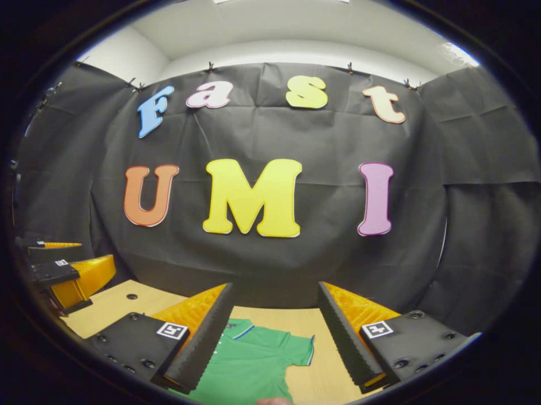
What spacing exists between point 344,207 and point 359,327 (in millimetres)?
590

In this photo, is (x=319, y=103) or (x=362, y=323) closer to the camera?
(x=362, y=323)

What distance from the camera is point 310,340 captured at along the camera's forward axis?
1.303 ft

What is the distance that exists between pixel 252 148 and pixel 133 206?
58.1 centimetres

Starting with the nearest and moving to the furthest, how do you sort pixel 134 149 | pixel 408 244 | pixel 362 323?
pixel 362 323
pixel 408 244
pixel 134 149

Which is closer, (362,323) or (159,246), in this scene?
(362,323)

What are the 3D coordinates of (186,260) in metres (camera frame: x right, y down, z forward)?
(-0.324, 0.250, 0.611)

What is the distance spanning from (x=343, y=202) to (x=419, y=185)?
40.4 centimetres

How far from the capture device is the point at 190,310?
0.275ft

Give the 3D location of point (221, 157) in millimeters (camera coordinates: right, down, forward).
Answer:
(-184, -194, 644)

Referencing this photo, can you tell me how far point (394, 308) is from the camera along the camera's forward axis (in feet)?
1.909

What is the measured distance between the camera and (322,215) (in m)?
0.612

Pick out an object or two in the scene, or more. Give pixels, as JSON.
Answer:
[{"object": "white ceiling", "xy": [284, 28]}, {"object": "shirt", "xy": [245, 366]}]

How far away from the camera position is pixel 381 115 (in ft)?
2.156

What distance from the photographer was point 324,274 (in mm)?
607

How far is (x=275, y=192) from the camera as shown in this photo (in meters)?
0.624

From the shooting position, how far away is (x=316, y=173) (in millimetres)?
628

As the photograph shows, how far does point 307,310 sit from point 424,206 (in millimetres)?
717
